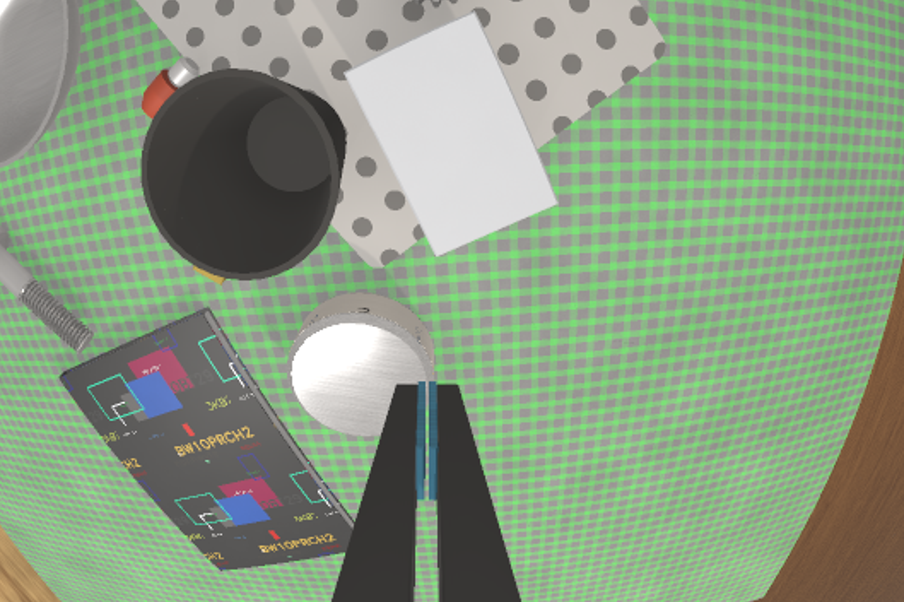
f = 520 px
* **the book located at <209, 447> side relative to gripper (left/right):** left
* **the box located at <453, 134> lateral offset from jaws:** right 0.009 metres
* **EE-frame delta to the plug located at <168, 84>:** left 0.135 metres, up 0.067 metres, forward 0.168 metres
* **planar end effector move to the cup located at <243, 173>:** left 0.097 metres, up 0.016 metres
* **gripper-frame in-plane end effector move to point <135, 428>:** left 0.222 metres, down 0.169 metres
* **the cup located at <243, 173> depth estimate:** 0.254 metres
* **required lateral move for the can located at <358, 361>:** left
